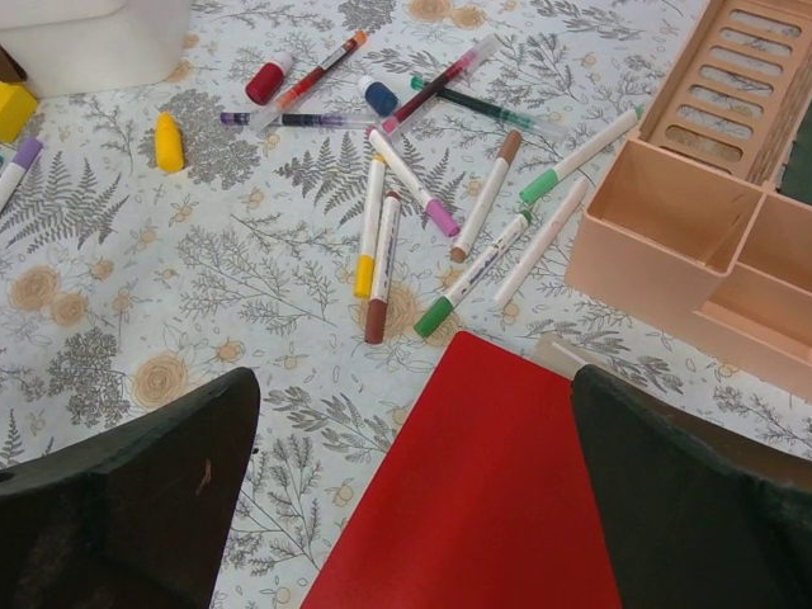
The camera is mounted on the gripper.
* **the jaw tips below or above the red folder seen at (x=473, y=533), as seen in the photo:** above
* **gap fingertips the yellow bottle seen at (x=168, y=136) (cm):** 42
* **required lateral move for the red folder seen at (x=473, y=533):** right
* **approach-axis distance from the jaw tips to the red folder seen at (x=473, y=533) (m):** 0.02
